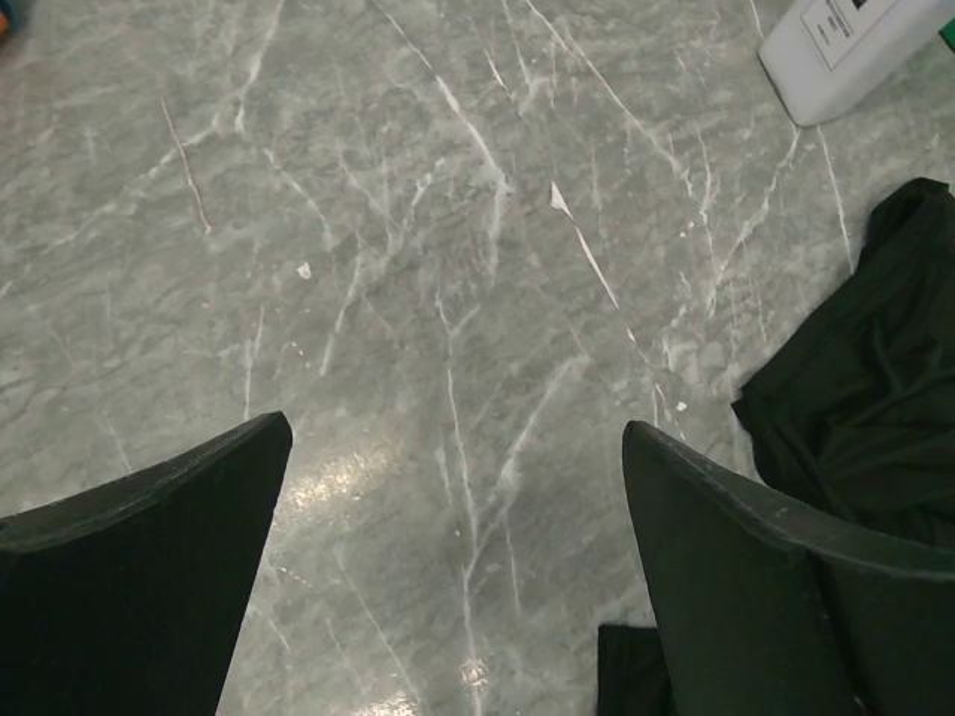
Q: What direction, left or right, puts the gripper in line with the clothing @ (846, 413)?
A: right
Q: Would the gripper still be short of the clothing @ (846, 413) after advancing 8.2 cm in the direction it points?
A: Yes.
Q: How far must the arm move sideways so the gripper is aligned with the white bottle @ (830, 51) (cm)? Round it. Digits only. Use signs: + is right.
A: 24
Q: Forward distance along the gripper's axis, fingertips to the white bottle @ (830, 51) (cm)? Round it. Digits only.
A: 33
